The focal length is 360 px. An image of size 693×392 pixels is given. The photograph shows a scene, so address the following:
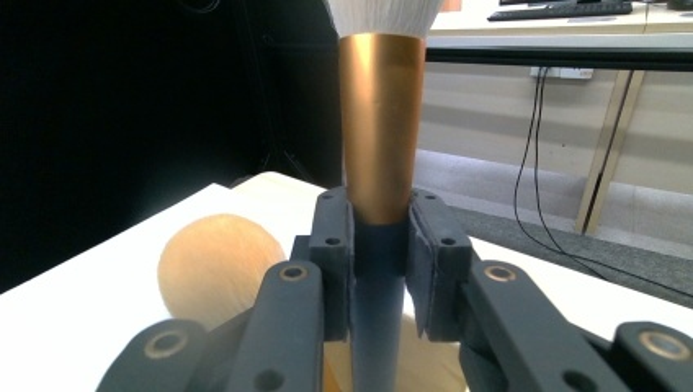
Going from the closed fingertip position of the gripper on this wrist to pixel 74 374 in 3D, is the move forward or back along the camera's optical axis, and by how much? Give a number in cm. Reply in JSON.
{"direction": "forward", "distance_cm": 17.7}

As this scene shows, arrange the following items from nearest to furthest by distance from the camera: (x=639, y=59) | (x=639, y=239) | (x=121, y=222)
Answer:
(x=639, y=59), (x=121, y=222), (x=639, y=239)

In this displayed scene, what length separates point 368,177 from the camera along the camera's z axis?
9.0cm

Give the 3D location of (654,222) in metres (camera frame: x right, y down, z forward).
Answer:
(1.063, 0.096, 1.214)

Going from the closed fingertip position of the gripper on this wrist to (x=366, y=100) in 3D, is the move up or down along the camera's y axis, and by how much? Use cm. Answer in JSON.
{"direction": "up", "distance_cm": 2.9}

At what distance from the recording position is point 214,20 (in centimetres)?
114.9

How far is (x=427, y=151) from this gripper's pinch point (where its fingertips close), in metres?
1.505

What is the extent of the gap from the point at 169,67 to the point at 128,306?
3.016ft

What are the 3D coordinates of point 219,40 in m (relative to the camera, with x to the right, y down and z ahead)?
(-0.421, -0.519, 1.180)

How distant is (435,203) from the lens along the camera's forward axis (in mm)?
96

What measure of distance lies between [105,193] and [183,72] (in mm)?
428

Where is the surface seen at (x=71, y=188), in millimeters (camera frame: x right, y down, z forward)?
(-722, -17, 926)

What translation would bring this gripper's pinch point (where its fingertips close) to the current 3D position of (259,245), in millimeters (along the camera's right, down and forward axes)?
(-41, 12, 17)

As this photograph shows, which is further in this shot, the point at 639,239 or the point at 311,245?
the point at 639,239

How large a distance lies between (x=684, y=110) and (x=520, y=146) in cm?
44.0

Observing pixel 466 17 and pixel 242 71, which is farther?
pixel 466 17

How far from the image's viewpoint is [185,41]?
3.526 feet

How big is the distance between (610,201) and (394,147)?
4.937ft

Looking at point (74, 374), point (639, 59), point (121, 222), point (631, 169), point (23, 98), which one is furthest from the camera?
point (631, 169)

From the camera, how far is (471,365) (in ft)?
0.236

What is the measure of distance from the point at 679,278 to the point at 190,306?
154.8 centimetres

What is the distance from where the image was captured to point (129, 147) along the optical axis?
1.019 meters

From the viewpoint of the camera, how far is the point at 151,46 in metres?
0.999

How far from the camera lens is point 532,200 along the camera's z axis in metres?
1.397

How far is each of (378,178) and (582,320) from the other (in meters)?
0.313

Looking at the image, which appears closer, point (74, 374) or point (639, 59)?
point (74, 374)

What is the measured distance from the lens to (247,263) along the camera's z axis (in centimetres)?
12.6
